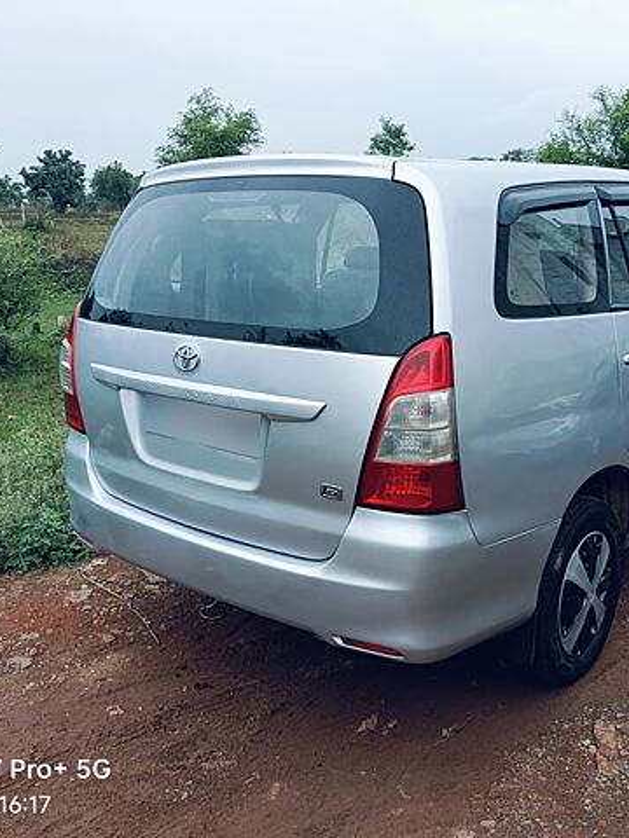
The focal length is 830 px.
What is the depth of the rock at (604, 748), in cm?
273.2
